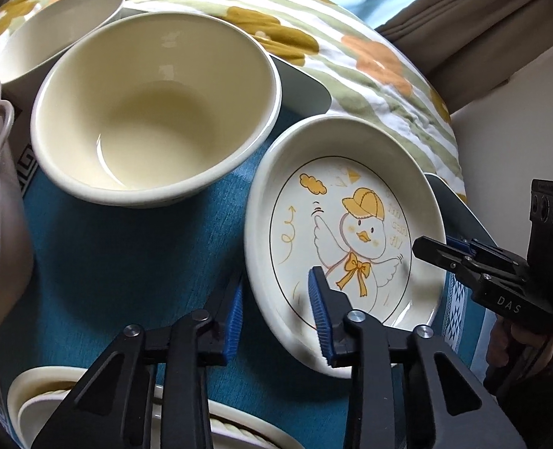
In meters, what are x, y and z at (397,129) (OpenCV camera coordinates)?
(0.329, -0.257, 0.534)

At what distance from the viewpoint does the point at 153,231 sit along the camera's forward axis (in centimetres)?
11.1

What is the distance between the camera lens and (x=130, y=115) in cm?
10.8

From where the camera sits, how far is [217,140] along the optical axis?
117mm

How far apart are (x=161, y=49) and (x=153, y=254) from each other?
0.379ft

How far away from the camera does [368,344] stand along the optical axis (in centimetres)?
6.3

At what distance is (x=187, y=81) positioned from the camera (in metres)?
0.111

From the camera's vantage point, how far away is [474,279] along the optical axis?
11.2 centimetres

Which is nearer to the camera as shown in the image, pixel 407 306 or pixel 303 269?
pixel 303 269

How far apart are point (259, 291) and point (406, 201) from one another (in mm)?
153

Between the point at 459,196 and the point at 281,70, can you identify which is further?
the point at 459,196

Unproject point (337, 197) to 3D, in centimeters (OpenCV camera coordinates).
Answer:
(4.2, -1.8, 15.5)

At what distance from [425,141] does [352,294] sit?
2.263 feet

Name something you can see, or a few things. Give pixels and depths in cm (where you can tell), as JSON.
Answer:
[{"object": "blue tablecloth", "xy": [127, 254], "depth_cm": 10.3}, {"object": "smaller white bowl", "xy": [56, 24]}, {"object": "cream bowl", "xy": [154, 107], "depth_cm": 11.4}, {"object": "duck plate", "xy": [349, 242], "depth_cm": 15.2}]

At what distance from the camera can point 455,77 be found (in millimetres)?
726

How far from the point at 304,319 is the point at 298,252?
3.9 centimetres

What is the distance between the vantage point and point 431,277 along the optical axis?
16.0 cm
